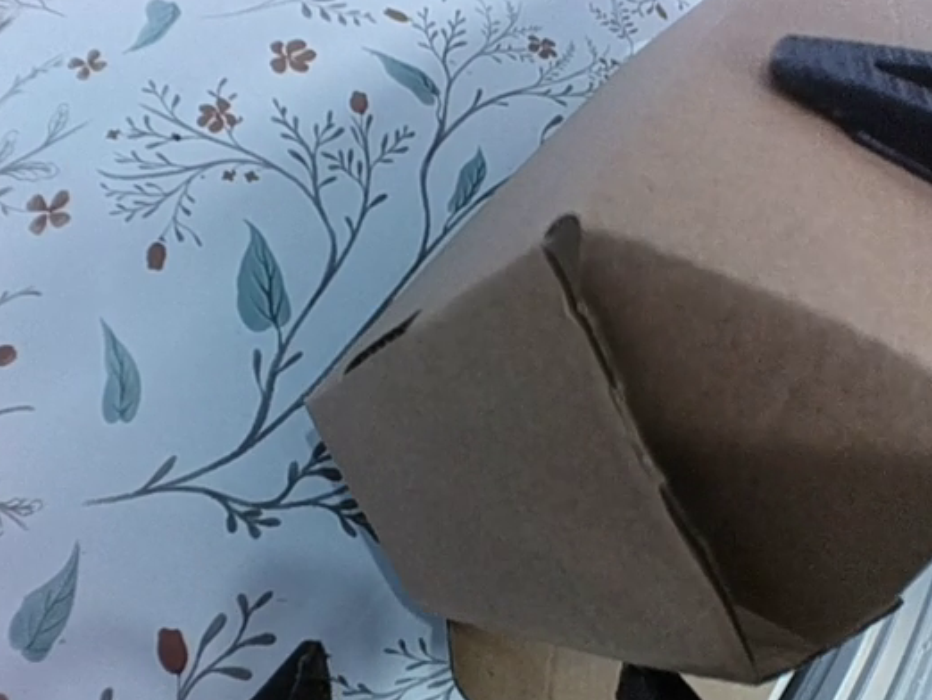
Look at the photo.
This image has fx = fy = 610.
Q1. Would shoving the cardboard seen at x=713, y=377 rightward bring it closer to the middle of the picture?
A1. No

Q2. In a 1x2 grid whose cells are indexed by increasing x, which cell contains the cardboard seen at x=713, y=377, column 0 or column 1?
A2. Column 1

